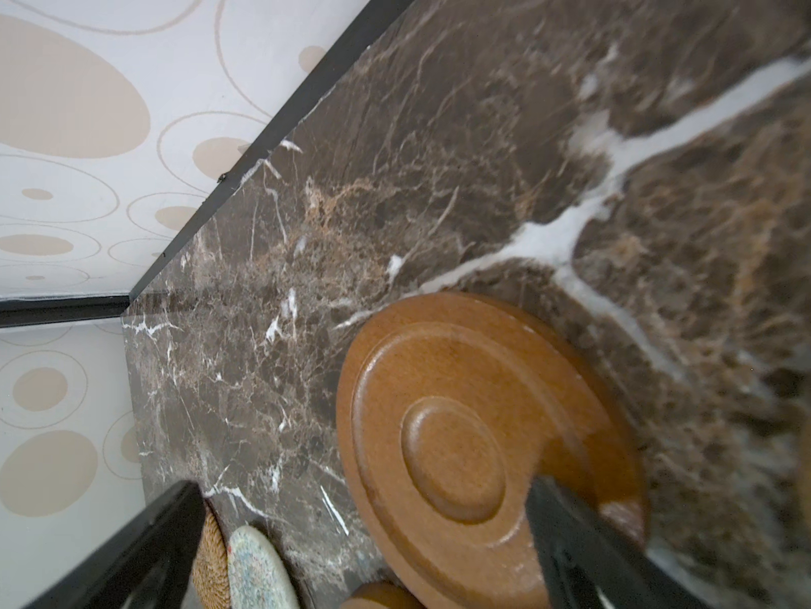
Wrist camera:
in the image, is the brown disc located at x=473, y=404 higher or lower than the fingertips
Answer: higher
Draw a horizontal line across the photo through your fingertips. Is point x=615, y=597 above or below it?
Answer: below
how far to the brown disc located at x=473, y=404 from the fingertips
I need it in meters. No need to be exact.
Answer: ~0.04 m
